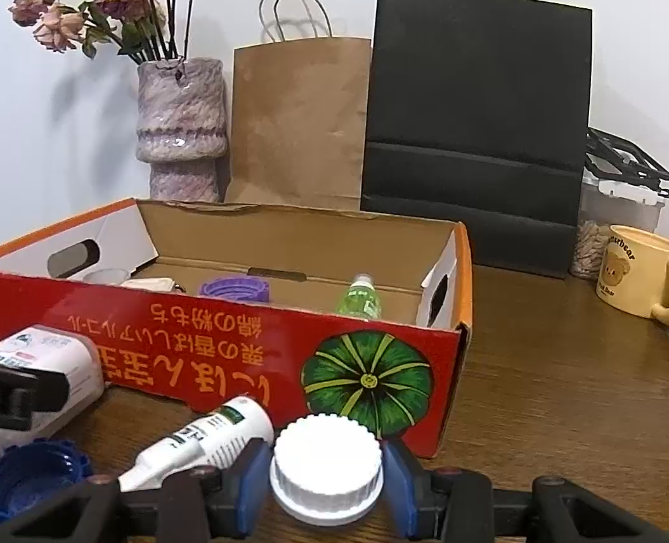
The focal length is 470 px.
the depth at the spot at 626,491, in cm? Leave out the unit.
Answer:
18.8
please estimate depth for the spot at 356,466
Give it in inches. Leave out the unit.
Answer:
5.3
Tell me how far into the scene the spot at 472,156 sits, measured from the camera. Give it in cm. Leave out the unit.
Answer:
51.6
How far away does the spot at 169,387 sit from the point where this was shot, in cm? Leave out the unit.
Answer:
23.9
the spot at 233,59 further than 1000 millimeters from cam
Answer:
no
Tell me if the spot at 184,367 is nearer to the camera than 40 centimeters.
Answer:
yes
